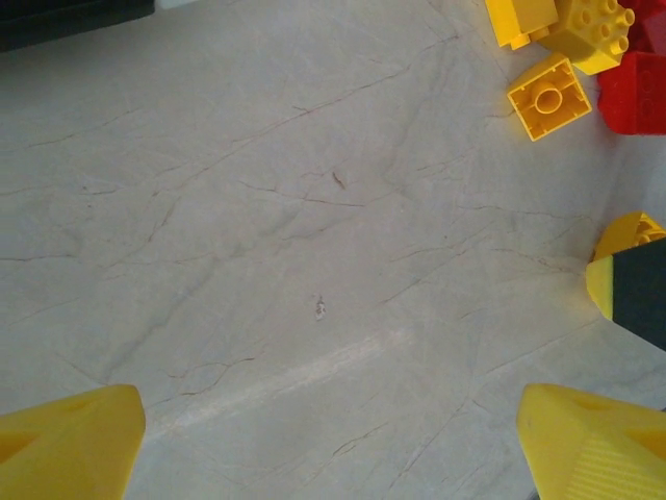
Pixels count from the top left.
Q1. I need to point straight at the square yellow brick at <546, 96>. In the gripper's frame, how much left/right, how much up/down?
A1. right 12.0 cm, then up 5.1 cm

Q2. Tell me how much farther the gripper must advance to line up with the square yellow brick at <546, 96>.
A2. 16.7 cm

